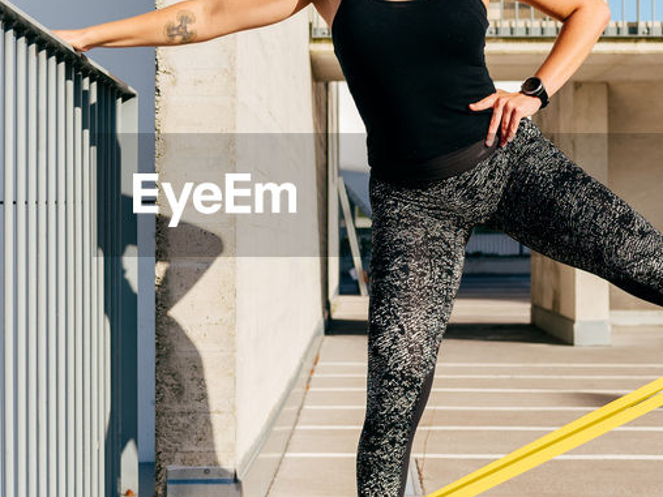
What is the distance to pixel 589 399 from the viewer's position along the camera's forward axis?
809 centimetres

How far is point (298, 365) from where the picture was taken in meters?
8.50

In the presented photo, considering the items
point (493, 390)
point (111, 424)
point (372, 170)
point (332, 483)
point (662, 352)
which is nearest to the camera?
point (372, 170)

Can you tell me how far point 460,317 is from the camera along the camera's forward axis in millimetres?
16452

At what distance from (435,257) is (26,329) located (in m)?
1.03

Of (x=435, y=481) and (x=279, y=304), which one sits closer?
(x=435, y=481)

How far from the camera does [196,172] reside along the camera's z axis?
4.04 metres

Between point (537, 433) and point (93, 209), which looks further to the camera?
point (537, 433)

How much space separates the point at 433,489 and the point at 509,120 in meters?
2.75

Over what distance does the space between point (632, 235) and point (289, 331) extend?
476 centimetres

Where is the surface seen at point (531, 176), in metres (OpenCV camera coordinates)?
(0.50, -0.18, 2.92)

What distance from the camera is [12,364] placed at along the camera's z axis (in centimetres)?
276

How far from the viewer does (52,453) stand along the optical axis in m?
3.18

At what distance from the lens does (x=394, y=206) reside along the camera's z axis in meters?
2.99

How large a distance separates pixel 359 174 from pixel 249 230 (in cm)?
2888

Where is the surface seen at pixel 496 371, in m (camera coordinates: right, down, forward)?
(1.40, 1.03, 9.91)

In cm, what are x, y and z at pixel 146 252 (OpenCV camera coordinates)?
(-71, 1, 449)

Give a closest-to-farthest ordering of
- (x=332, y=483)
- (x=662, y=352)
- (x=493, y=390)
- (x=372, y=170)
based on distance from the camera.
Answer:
1. (x=372, y=170)
2. (x=332, y=483)
3. (x=493, y=390)
4. (x=662, y=352)

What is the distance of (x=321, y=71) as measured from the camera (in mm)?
11510

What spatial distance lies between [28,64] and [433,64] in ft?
3.30

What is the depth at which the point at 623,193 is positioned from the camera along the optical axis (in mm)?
13303

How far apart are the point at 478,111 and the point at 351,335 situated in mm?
10977

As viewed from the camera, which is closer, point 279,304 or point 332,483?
point 332,483
